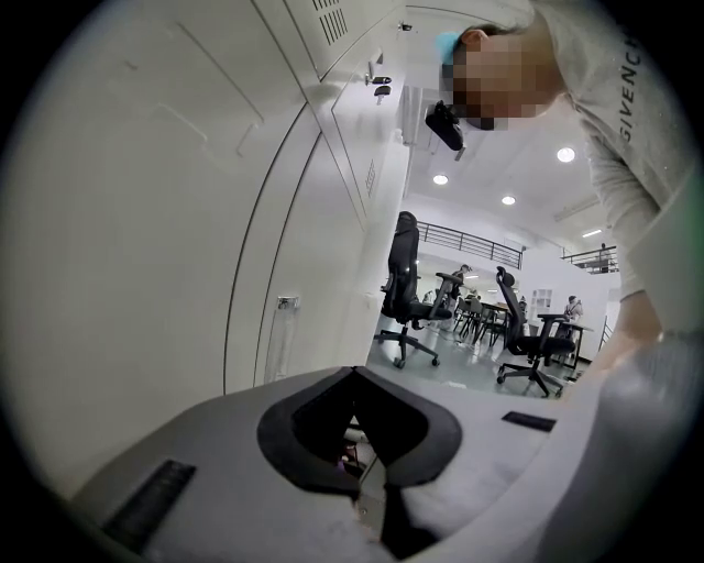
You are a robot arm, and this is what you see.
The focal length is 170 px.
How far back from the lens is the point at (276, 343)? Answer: about 14cm
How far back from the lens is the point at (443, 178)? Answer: about 508cm
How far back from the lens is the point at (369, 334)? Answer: about 40cm
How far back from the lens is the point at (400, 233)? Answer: about 133cm
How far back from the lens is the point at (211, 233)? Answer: about 6cm
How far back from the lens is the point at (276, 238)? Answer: about 11cm
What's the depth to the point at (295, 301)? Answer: about 16cm
